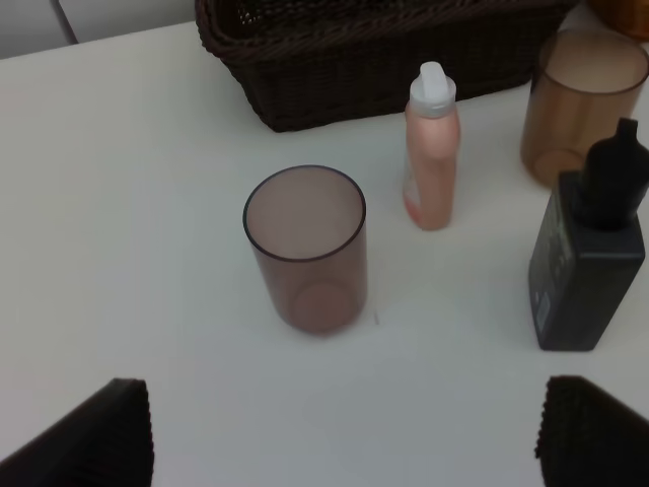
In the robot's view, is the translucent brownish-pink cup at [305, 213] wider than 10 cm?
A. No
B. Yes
A.
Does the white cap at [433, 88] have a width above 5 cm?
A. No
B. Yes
A.
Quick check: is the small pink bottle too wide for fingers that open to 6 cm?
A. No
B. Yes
A.
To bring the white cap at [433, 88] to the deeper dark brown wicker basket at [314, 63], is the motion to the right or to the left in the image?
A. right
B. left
B.
